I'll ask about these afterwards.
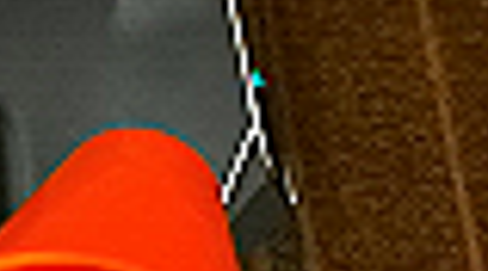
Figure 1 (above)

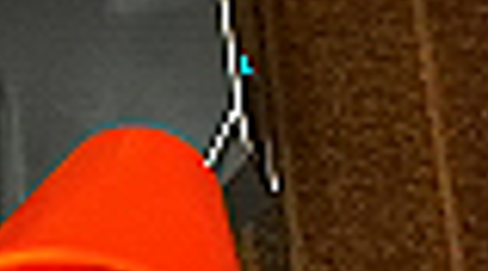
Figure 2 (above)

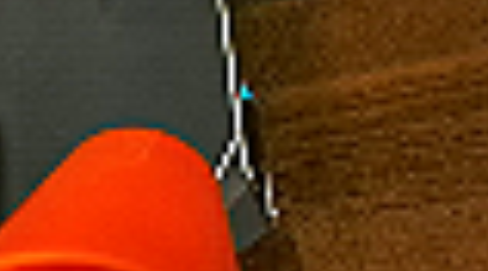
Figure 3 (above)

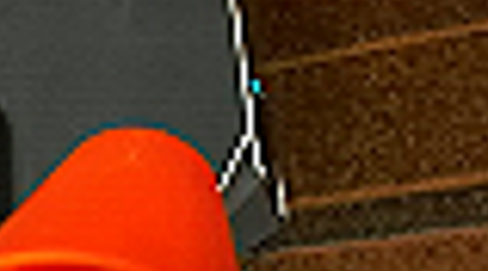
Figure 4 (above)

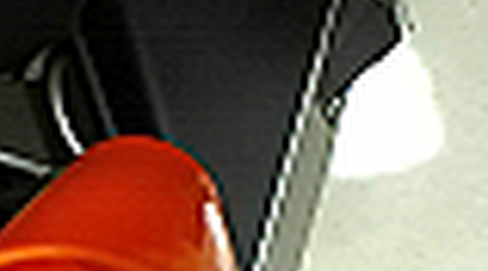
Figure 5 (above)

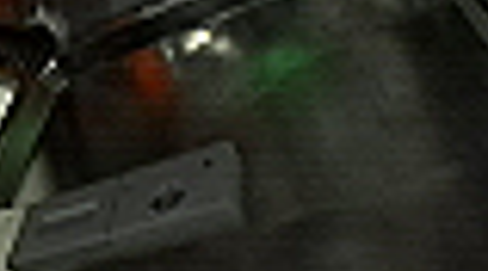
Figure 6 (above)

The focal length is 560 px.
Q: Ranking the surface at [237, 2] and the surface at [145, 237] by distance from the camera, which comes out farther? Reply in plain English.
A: Looks like the surface at [237, 2].
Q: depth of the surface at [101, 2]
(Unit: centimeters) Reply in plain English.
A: Roughly 87.9 centimeters from the viewpoint.
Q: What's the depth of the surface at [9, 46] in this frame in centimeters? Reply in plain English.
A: That's 78.4 centimeters.
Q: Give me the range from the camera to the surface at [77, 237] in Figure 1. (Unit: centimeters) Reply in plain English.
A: That's 12.1 centimeters.
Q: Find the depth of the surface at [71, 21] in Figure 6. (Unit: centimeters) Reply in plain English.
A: The surface at [71, 21] in Figure 6 sits about 89.2 centimeters away.
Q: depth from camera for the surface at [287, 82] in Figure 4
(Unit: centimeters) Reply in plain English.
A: About 63.5 centimeters from the camera.
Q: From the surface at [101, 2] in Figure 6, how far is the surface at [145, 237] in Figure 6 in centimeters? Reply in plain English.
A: 57.5 centimeters or so.
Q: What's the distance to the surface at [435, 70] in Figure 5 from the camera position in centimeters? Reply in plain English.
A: Around 72.8 centimeters.
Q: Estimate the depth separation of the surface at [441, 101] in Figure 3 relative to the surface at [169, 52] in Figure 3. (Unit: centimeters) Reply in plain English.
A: That's about 26.0 centimeters.
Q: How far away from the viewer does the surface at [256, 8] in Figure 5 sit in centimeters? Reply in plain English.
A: 44.9 centimeters.
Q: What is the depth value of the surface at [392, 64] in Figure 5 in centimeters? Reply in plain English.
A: About 74.0 centimeters.
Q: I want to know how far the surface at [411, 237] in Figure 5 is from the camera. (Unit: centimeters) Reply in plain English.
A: Looks like 78.3 centimeters.
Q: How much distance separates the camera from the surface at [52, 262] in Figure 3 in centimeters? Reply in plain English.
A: About 12.4 centimeters.
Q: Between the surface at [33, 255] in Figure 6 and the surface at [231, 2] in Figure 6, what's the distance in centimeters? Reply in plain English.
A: 42.8 centimeters
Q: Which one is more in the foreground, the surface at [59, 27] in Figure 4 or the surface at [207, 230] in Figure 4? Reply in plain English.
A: It's the surface at [207, 230] in Figure 4.
